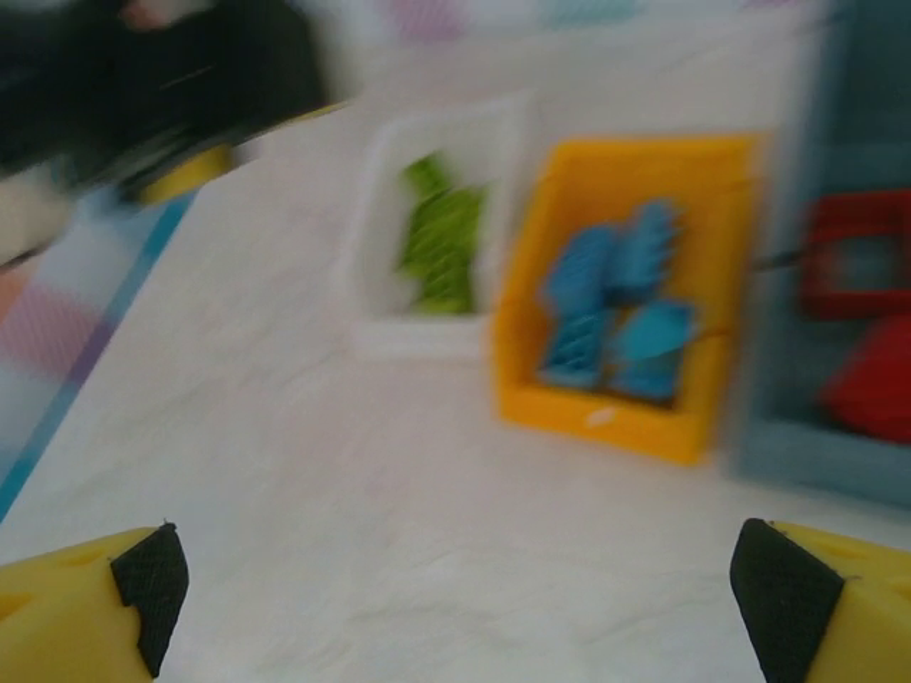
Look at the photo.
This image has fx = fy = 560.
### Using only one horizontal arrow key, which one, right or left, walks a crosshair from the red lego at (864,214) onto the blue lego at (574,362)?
Left

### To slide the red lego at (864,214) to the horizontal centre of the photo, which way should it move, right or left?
Left

